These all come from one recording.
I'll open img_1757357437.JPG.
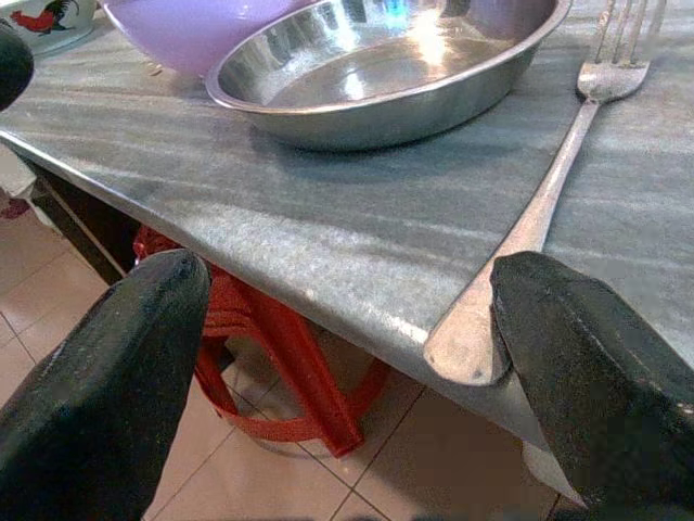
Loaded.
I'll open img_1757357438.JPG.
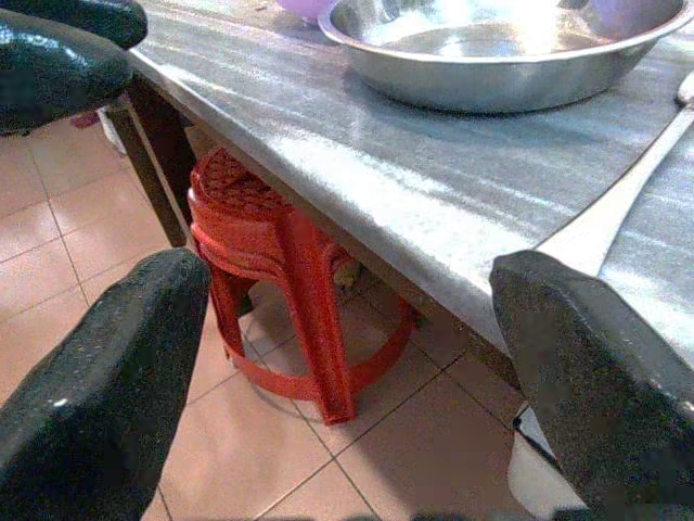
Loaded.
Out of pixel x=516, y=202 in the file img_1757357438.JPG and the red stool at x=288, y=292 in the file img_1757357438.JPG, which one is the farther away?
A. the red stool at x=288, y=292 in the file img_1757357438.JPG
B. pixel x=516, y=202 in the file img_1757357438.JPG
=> A. the red stool at x=288, y=292 in the file img_1757357438.JPG
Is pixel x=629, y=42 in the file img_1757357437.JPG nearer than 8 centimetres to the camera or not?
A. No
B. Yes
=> A. No
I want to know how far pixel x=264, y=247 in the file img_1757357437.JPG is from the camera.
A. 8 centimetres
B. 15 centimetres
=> B. 15 centimetres
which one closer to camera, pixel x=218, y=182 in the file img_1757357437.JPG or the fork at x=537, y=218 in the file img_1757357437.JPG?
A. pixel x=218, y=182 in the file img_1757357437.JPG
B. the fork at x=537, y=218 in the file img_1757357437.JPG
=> B. the fork at x=537, y=218 in the file img_1757357437.JPG
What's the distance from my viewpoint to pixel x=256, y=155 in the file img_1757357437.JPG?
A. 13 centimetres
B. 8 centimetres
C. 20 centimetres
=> C. 20 centimetres
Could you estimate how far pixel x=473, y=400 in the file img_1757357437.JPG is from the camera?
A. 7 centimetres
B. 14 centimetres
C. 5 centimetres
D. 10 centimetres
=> D. 10 centimetres
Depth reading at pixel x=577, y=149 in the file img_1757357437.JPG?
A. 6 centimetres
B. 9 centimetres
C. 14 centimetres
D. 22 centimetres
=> C. 14 centimetres
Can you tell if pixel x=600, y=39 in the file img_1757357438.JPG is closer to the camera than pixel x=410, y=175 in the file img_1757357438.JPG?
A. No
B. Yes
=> A. No
